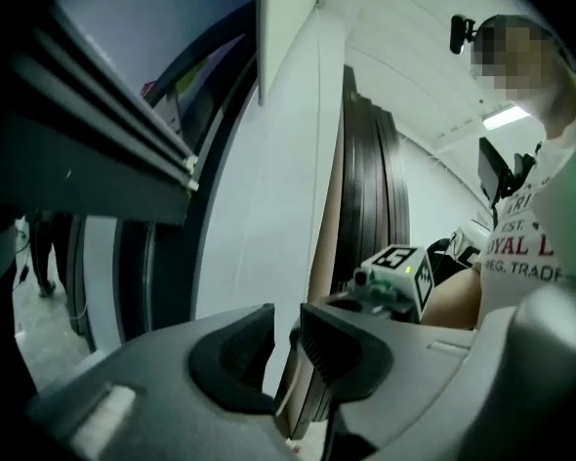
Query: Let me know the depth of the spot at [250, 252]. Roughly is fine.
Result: 30 centimeters
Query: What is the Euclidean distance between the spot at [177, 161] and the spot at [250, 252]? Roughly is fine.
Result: 22 centimeters
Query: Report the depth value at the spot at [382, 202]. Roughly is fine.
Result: 52 centimeters
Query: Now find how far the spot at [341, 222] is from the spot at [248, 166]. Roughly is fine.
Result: 27 centimeters
